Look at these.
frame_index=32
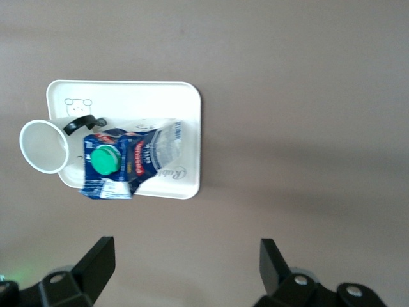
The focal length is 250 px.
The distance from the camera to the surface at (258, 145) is 44cm.
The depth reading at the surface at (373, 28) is 36cm.
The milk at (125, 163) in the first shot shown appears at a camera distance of 28cm.
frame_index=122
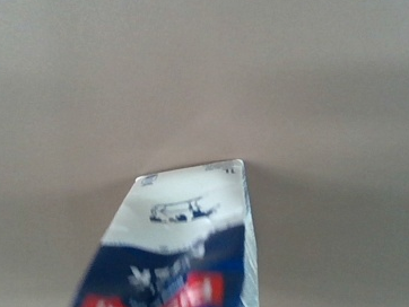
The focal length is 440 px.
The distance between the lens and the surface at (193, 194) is 25cm.
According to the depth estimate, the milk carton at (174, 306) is 16cm from the camera.
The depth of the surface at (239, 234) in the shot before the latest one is 49cm.
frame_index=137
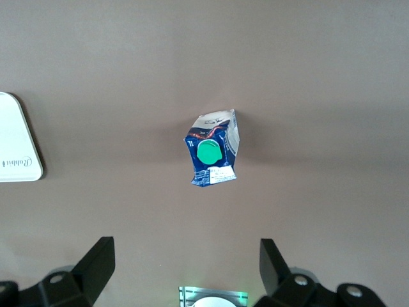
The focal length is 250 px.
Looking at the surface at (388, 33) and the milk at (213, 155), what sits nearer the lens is the milk at (213, 155).
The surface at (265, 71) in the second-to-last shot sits 28cm from the camera.
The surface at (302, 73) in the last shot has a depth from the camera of 47cm.
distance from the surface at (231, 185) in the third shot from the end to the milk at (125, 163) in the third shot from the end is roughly 24cm
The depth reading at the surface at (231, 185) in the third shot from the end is 47cm.
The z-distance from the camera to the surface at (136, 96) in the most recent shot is 52cm.
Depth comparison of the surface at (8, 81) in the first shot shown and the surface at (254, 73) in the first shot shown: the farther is the surface at (8, 81) in the first shot shown.
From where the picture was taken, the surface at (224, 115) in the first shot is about 44cm away.
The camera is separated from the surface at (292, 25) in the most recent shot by 44cm.
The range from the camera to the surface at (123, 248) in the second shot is 21cm.
